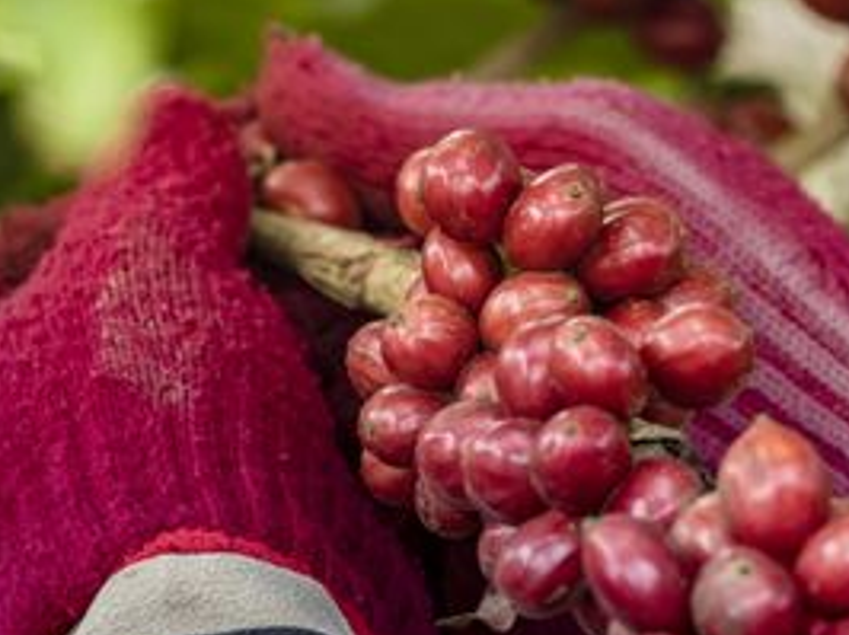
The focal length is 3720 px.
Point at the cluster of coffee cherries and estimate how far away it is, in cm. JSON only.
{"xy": [537, 362], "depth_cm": 39.8}
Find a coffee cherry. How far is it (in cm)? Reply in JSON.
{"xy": [773, 486], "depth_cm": 37.1}
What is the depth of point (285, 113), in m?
0.502
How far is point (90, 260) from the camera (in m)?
0.458
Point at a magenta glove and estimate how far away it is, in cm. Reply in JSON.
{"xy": [735, 231], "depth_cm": 47.4}
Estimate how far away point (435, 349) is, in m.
0.419
